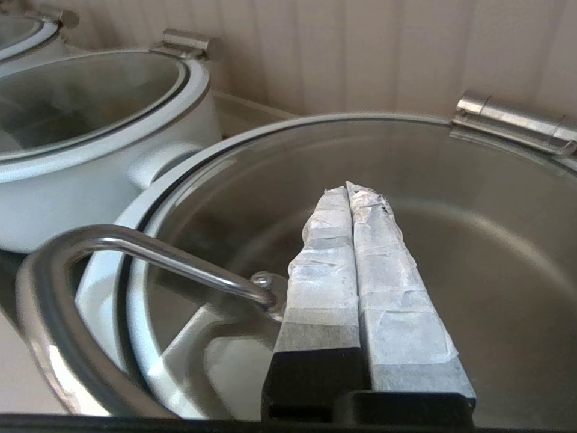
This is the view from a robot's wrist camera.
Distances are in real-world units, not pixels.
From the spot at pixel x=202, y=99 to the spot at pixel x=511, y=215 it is 355mm.
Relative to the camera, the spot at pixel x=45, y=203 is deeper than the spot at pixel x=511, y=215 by 86mm.
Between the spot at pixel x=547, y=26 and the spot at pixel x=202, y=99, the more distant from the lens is the spot at pixel x=202, y=99.
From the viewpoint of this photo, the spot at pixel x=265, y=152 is 338mm away.
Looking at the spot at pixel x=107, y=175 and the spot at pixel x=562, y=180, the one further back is the spot at pixel x=107, y=175.
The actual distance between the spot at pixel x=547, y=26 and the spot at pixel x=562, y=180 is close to 140mm.
